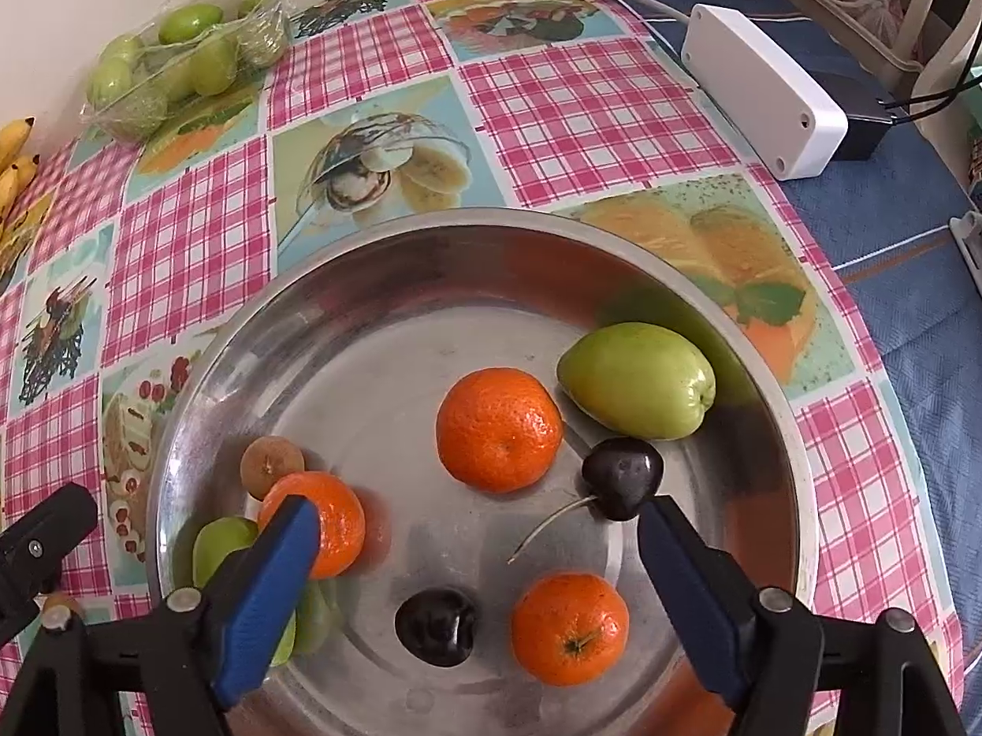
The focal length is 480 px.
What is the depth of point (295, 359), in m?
0.184
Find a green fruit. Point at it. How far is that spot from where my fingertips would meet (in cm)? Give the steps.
Where the fingertips would meet: pixel (479, 507), depth ≈ 12.9 cm
Green fruit: pixel (637, 377), depth ≈ 13.8 cm
Forward = object depth - fingertip depth = 13.8 - 12.9 = 0.9 cm
Right of the fingertips ≈ 4.7 cm
Down from the fingertips ≈ -3.5 cm
Straight-line distance = √(forward² + right² + down²) = √(0.9² + 4.7² + (-3.5)²) = 5.9 cm
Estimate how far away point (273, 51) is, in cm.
27.1
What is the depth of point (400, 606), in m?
0.146
